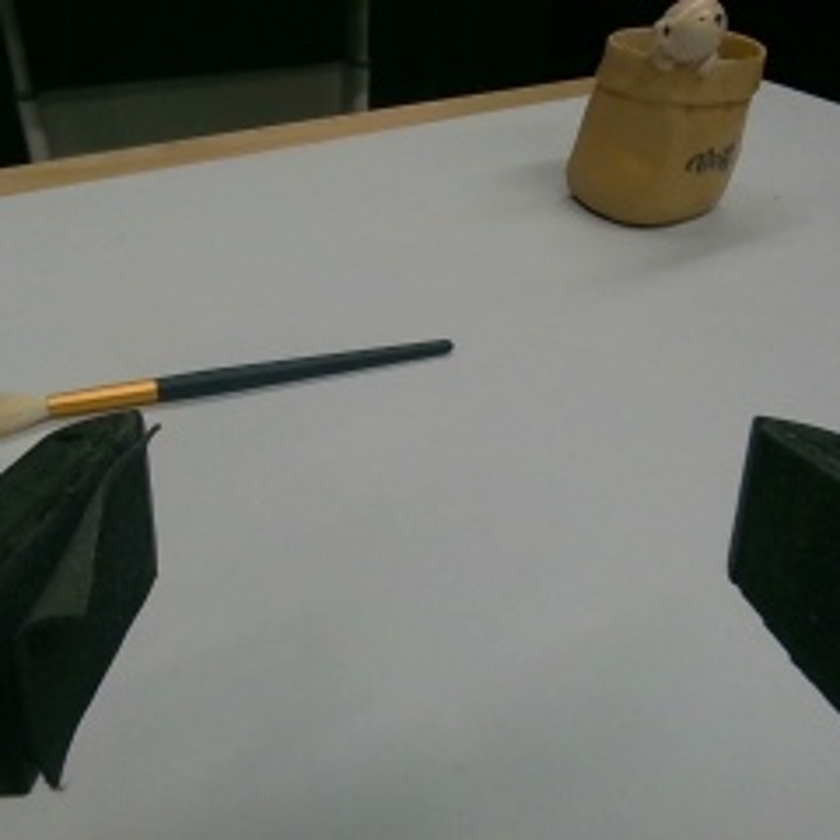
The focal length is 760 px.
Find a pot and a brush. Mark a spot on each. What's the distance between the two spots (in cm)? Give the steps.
Pot: at (663, 138), depth ≈ 35.6 cm
Brush: at (222, 379), depth ≈ 26.7 cm
Difference in the image plane ≈ 22.4 cm
Depth difference = 35.6 - 26.7 = 8.9 cm
Distance = √(difference in the image plane² + depth difference²) = √(22.4² + 8.9²) = 24.1 cm
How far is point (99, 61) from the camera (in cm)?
156.2
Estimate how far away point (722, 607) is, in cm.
20.1
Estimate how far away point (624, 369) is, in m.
0.287
